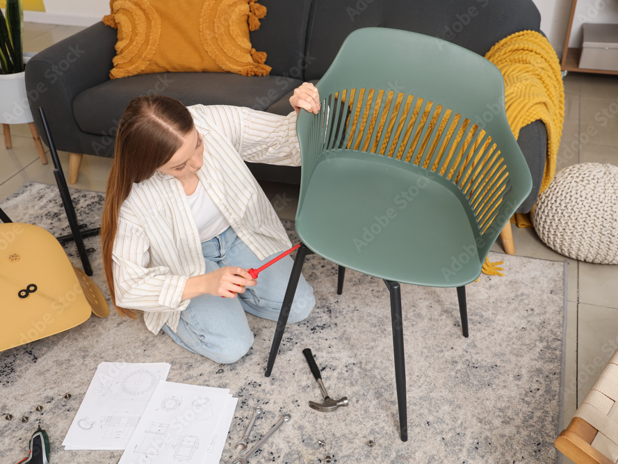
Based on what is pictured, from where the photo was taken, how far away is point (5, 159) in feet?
8.27

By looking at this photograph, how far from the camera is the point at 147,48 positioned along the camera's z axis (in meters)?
2.26

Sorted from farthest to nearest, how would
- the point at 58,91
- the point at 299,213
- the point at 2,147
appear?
the point at 2,147 → the point at 58,91 → the point at 299,213

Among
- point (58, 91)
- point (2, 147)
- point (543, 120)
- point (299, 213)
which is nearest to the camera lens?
point (299, 213)

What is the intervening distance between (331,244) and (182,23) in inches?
57.6

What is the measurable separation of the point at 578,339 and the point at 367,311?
2.08 ft

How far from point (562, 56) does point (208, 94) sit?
80.4 inches

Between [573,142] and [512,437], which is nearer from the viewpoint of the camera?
[512,437]

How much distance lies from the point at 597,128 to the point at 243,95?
5.56 feet

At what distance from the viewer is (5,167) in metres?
2.46

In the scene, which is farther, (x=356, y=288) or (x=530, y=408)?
(x=356, y=288)

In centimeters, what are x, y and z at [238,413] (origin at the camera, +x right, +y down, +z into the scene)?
(-19, 49, 144)

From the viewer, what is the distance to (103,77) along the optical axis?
229 cm

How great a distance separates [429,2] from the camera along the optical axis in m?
2.05

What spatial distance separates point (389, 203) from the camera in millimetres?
1352

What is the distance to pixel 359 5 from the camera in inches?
84.2

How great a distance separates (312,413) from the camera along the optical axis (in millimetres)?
1440

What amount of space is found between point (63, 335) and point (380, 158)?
112 cm

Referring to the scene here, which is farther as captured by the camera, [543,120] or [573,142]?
[573,142]

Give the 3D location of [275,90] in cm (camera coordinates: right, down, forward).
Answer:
(-13, -57, 216)

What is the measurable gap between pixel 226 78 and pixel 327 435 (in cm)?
148

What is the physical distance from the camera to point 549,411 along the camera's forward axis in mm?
1406

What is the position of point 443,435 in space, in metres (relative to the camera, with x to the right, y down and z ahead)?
(0.34, 0.52, 1.38)
